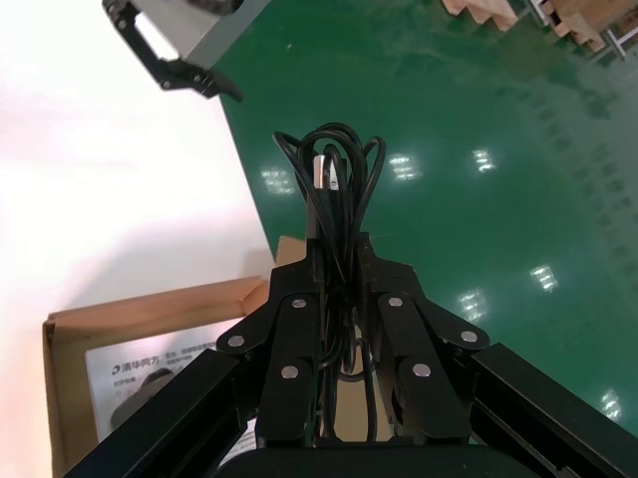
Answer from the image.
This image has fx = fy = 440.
Operator: Farther one, the spot at pixel (267, 254) or the spot at pixel (65, 457)?
A: the spot at pixel (267, 254)
B: the spot at pixel (65, 457)
Robot: A
Operator: What distance separates the spot at pixel (32, 145) from the camera?
A: 7.1cm
B: 15.2cm
C: 32.7cm
Robot: C
Operator: Say the depth of the spot at pixel (29, 114).
A: 249.5cm
B: 33.5cm
C: 65.4cm
D: 127.7cm
Robot: B
Operator: How much distance separates the camera from the spot at pixel (24, 55)?
A: 63.6cm
B: 19.3cm
C: 35.0cm
D: 10.6cm
Robot: C
Operator: Estimate how far from the lens the spot at pixel (192, 238) is.
A: 37.1cm
B: 66.3cm
Robot: A
Operator: For this image, determine the depth of the spot at pixel (33, 89).
A: 19.4cm
B: 61.1cm
C: 34.4cm
D: 108.5cm
Robot: C
